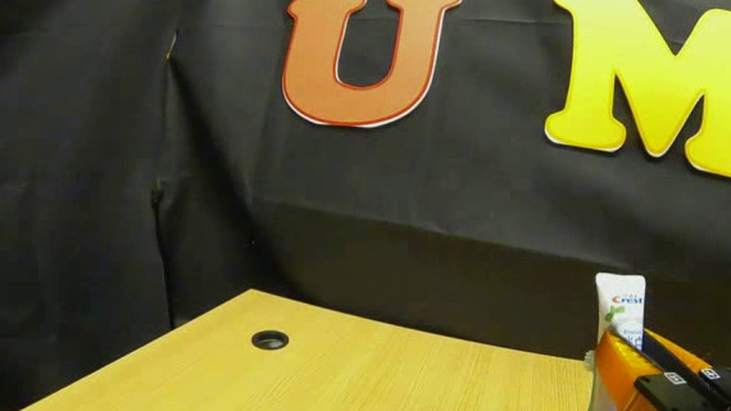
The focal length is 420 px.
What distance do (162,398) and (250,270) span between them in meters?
0.360

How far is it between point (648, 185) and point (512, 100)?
213 mm

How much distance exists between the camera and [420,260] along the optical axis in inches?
21.38

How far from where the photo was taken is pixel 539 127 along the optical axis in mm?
479

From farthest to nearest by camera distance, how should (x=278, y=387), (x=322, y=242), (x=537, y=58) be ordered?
1. (x=322, y=242)
2. (x=537, y=58)
3. (x=278, y=387)

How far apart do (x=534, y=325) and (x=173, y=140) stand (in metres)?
0.662

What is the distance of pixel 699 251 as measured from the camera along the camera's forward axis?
397mm

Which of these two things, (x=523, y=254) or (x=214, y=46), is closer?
(x=523, y=254)

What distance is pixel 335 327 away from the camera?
1.770 ft

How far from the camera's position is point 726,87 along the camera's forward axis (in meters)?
0.366

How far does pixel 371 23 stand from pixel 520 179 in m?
0.343

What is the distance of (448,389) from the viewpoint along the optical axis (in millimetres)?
404

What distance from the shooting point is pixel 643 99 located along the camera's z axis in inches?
16.55

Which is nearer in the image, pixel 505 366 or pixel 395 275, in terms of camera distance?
pixel 505 366

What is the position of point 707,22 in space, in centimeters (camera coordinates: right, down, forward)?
(45.2, -32.0, 36.3)

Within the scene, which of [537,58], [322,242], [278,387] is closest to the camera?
[278,387]

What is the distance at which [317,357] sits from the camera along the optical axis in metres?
0.456

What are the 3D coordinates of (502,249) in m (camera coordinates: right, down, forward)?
(0.173, 0.060, 0.497)

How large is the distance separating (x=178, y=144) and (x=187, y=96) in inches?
3.69

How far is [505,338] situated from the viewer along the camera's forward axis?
0.514 m

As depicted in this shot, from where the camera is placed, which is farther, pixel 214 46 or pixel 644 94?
pixel 214 46

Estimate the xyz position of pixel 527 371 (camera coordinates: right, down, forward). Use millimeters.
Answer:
(202, 233, 442)

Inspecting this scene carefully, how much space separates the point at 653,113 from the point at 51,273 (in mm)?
908
